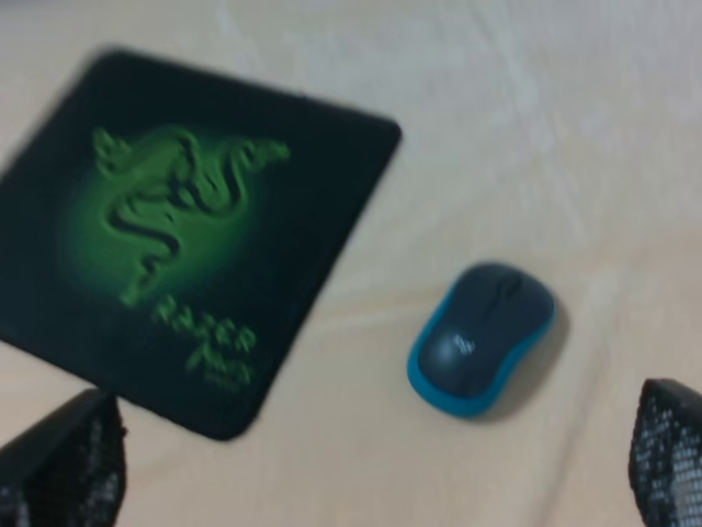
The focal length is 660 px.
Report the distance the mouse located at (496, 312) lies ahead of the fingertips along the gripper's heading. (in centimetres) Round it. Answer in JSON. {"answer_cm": 22}
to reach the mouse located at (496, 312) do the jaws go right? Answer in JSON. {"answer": true}
